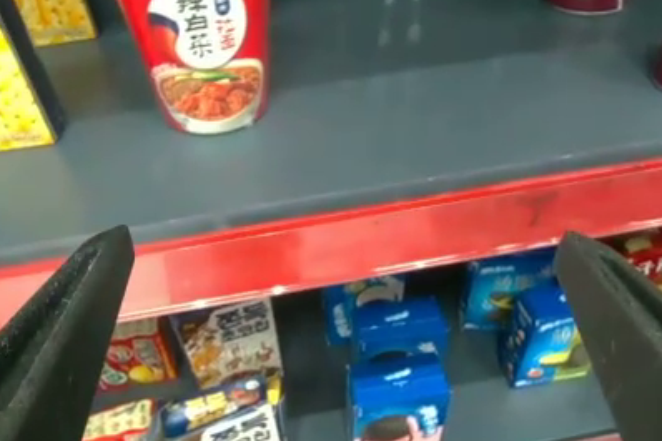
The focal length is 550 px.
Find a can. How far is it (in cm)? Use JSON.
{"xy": [195, 12], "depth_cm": 27.2}
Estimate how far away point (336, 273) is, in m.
0.299
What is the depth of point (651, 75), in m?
0.359
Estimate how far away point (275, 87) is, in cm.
37.2
